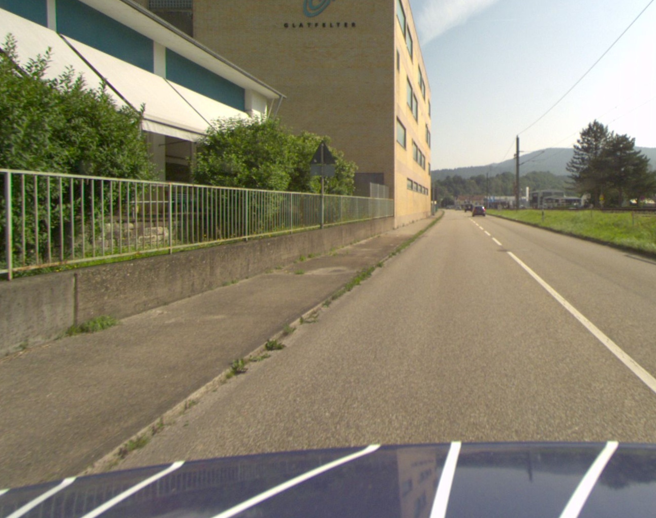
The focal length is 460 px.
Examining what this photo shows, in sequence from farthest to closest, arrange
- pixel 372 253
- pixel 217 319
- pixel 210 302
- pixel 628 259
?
1. pixel 372 253
2. pixel 628 259
3. pixel 210 302
4. pixel 217 319

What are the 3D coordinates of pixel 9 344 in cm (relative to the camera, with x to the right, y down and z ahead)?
(-287, 77, 555)

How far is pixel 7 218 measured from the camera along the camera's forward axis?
643cm

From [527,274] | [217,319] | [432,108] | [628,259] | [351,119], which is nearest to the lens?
[217,319]

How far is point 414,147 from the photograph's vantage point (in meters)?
40.3

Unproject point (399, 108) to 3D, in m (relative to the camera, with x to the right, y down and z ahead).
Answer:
(4.80, -9.96, 30.07)

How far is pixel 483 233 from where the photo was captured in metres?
24.9

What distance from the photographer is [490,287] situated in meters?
9.10

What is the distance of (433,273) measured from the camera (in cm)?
1106

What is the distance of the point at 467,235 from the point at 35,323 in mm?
21066

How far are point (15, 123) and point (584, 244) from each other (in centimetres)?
1704

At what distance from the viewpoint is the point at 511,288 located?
8885 millimetres

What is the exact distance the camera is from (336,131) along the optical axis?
97.2 ft

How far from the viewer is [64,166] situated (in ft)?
22.1

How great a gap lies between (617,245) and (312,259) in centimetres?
1001

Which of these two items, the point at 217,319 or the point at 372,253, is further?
the point at 372,253

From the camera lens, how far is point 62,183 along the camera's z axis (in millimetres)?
7299

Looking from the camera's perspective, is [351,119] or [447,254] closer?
[447,254]

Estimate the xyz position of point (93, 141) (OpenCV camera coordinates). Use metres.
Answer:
(-3.20, -1.74, 7.71)

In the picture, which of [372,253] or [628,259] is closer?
[628,259]

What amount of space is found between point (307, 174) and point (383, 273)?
18.8ft

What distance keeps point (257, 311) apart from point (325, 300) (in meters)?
1.17

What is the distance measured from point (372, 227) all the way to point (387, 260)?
7.92 metres
